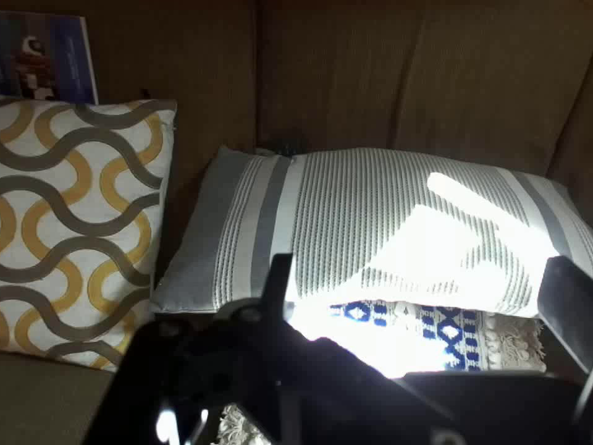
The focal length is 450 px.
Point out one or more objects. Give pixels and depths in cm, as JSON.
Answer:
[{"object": "striped pillow", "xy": [363, 209], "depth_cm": 58.4}, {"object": "patterned pillow", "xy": [48, 217], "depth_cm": 73.4}, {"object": "black remote", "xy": [288, 148], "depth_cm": 79.8}]

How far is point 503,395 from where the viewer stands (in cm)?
8.8

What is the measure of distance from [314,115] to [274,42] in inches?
5.18

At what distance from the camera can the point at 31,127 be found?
74.1 centimetres

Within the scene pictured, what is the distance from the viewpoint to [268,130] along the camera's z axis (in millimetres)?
801

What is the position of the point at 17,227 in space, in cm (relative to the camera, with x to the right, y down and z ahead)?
(-42.5, 0.7, 73.1)

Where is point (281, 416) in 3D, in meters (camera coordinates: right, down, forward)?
(-0.003, 0.042, 0.099)

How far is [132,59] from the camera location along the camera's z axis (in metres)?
0.767

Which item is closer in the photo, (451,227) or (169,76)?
(451,227)

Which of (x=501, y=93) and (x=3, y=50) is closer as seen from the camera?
(x=501, y=93)

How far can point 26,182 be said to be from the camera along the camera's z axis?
2.396 ft

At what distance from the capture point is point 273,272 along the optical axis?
0.466ft

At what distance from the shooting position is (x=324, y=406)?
0.278 feet

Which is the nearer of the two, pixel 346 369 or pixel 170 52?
pixel 346 369

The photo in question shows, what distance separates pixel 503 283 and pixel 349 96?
0.393 meters

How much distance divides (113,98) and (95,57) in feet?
0.223

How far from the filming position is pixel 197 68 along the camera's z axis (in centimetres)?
76.1

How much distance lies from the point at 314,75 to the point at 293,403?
70.7 centimetres
